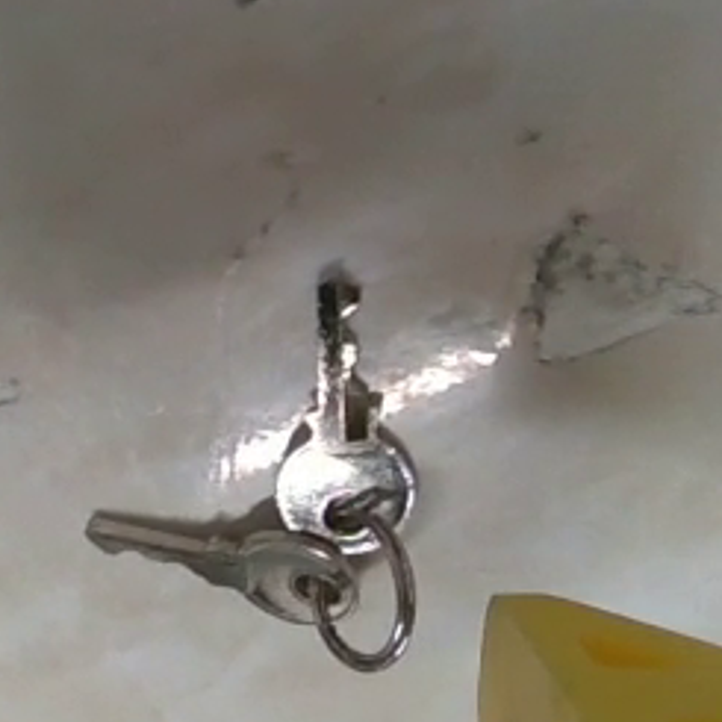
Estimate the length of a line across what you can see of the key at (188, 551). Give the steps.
True size ≈ 3.0 cm
Endpoints: (86, 526), (355, 593)
Size in the image = √((355 - 86)² + (593 - 526)²) = 277 px
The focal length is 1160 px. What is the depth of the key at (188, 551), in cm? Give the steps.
Depth = focal length · true size / size in the image = 1160 · 3.0 / 277 = 12.6 cm
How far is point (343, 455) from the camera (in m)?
0.117
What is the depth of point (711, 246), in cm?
10.1
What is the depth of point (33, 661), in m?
0.138
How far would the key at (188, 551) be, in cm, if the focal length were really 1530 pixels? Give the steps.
Depth = focal length · true size / size in the image = 1530 · 3.0 / 277 = 16.6 cm
